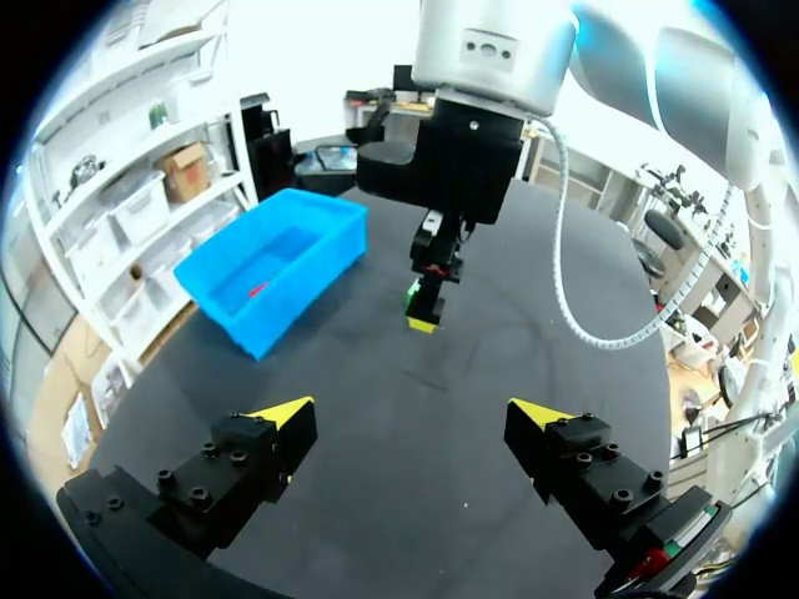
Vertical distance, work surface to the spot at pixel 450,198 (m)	0.16
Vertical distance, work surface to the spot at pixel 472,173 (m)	0.18
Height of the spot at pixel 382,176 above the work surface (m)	0.17
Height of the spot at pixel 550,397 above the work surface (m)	0.00
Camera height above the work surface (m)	0.23
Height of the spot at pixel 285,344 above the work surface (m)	0.00
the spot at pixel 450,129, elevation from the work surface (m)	0.21
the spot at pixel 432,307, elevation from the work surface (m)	0.08
